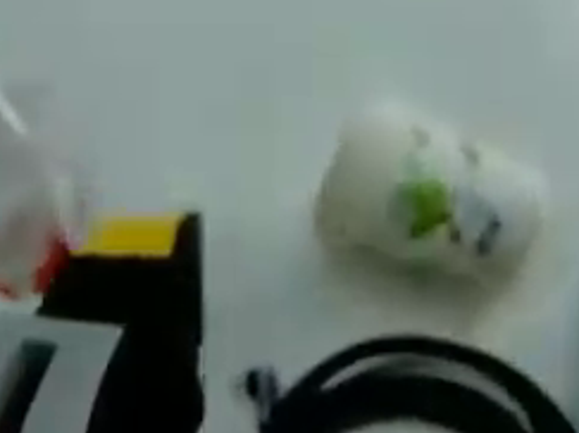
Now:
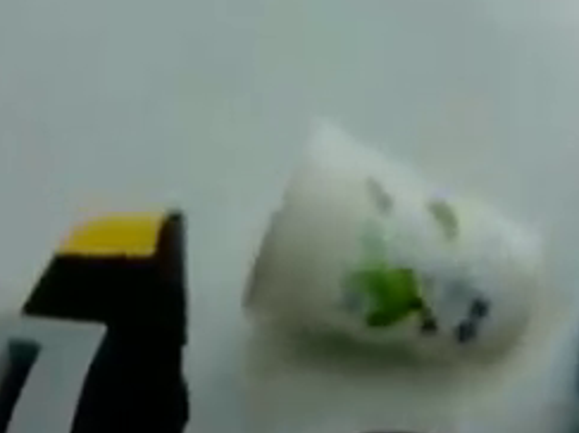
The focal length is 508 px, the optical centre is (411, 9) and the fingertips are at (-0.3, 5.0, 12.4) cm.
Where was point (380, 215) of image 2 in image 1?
[419, 148]
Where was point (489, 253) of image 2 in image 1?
[505, 181]
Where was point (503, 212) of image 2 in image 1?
[522, 162]
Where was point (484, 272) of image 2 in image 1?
[499, 193]
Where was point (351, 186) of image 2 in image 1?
[397, 134]
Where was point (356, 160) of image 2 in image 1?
[404, 113]
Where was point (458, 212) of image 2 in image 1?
[482, 154]
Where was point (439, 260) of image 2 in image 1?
[464, 181]
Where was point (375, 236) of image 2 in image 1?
[414, 160]
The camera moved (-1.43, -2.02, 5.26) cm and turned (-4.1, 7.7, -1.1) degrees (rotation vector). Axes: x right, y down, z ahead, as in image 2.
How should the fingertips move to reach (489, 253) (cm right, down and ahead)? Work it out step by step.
Match in image 1: (505, 181)
Lens distortion: too large to triangulate
Estimated depth ≈ 13.8 cm
Right of the camera ≈ 2.3 cm
Down from the camera ≈ 7.3 cm
Offset = (right, down, depth) − fingertips = (2.3, 7.3, 13.8) − (-0.3, 5.0, 12.4) = (2.6, 2.3, 1.4) cm
Between the fingers? no
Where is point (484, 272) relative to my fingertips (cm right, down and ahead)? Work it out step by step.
Match in image 1: (499, 193)
Lens distortion: too large to triangulate
Estimated depth ≈ 13.3 cm
Right of the camera ≈ 2.1 cm
Down from the camera ≈ 7.7 cm
Offset = (right, down, depth) − fingertips = (2.1, 7.7, 13.3) − (-0.3, 5.0, 12.4) = (2.4, 2.7, 0.9) cm
Between the fingers? no
